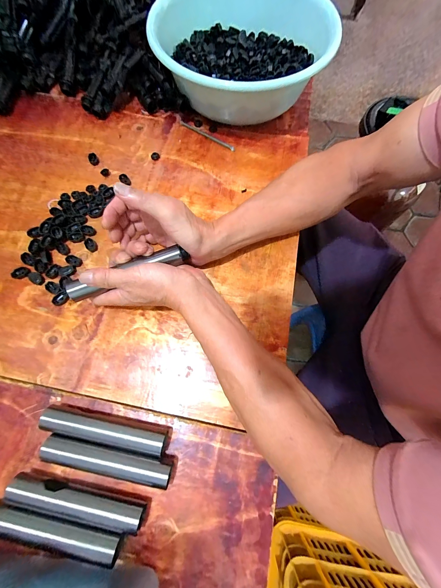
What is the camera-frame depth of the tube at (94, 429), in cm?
26.9
